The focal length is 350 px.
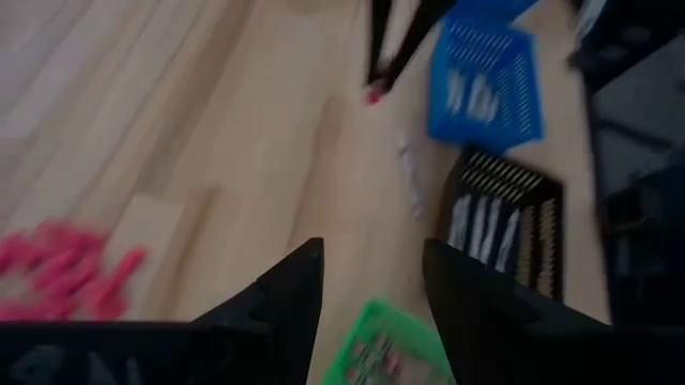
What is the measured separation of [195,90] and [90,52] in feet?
0.335

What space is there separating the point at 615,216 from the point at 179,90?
1.561 ft

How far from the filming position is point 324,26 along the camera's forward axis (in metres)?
0.412

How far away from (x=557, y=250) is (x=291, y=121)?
0.276m

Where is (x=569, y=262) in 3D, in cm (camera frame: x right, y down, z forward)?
(24.0, 7.1, 36.6)

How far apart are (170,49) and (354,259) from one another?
280mm

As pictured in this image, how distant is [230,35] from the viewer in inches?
14.73

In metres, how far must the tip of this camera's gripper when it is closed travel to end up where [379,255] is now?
0.214

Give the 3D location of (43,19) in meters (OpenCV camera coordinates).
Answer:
(-0.288, -0.168, 0.329)

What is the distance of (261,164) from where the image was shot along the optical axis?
326 millimetres

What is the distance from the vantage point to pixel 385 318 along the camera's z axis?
0.260 metres

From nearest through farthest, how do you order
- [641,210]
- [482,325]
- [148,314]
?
[482,325], [148,314], [641,210]

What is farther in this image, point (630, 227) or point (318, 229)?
point (630, 227)

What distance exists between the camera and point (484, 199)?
14.18 inches

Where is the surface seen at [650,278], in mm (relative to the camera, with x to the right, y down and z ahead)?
(318, 86, 357)

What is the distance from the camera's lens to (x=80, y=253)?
0.256m

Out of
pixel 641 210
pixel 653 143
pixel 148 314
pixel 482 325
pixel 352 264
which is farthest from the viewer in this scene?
pixel 653 143

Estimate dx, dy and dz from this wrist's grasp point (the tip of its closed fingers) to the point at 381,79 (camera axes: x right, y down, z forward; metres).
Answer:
(0.012, -0.089, 0.099)

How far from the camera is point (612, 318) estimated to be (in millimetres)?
352

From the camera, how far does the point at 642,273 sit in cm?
36.0

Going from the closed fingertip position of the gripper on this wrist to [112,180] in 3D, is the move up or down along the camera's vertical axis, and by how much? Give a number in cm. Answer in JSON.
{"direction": "up", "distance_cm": 3.2}

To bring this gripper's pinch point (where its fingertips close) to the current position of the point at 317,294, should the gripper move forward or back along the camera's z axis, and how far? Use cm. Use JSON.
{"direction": "back", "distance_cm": 1.8}

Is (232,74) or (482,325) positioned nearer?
(482,325)

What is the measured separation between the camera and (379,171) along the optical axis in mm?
353

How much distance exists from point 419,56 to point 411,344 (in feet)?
1.094

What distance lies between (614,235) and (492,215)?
0.149m

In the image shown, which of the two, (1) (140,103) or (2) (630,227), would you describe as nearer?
(1) (140,103)
